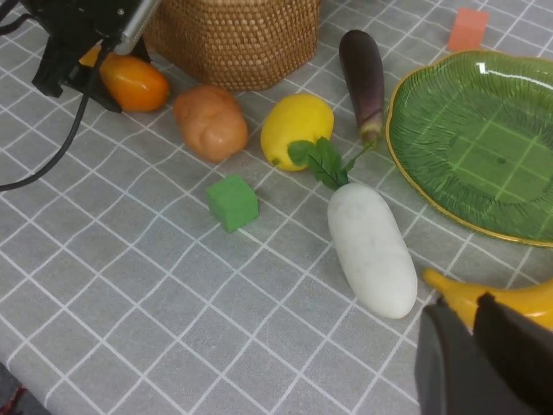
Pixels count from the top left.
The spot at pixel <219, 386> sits 40.5 centimetres from the camera.
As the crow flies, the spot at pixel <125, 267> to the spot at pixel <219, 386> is 13.9 centimetres.
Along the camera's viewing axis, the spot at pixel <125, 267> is 46.5 centimetres out.
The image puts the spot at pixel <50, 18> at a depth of 44.6 centimetres.
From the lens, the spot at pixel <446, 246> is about 48.6 centimetres away.
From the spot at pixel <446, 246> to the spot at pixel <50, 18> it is 40.3 centimetres.
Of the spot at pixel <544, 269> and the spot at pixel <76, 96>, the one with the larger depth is the spot at pixel <76, 96>.
